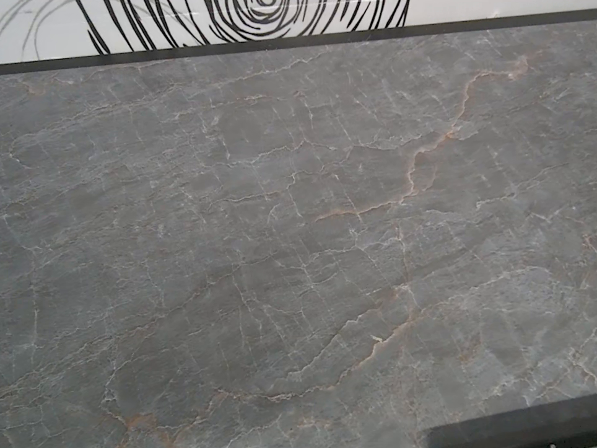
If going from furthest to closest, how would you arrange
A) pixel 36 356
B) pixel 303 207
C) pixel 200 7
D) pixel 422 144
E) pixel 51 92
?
pixel 200 7 → pixel 51 92 → pixel 422 144 → pixel 303 207 → pixel 36 356

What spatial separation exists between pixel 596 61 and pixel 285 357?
390 mm

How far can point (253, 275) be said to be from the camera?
280 millimetres

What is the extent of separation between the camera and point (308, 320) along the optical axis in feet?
0.87

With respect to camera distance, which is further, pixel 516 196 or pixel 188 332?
pixel 516 196

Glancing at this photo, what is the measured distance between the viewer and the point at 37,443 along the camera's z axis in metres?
0.23

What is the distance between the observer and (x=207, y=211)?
306 mm

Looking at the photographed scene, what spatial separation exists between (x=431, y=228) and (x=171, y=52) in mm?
285

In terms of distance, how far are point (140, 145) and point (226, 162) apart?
2.72 inches

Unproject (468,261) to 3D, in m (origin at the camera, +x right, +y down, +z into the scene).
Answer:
(0.120, 0.026, 0.287)

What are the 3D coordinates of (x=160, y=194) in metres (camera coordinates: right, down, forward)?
(-0.101, -0.019, 0.312)

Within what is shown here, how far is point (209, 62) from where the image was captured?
0.38 m

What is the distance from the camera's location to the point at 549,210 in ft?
1.02

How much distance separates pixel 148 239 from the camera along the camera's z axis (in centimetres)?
29.3

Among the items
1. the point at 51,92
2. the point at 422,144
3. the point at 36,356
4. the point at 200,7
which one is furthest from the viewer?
the point at 200,7

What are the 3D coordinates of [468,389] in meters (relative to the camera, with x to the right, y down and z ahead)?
(0.104, 0.095, 0.243)

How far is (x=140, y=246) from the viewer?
0.29 m

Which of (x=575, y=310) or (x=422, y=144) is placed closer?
(x=575, y=310)

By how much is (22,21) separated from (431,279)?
1.326 feet

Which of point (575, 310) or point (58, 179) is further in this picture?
point (58, 179)

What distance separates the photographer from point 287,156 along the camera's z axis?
0.33 m

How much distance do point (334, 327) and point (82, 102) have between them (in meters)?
0.27

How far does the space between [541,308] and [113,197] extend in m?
0.31
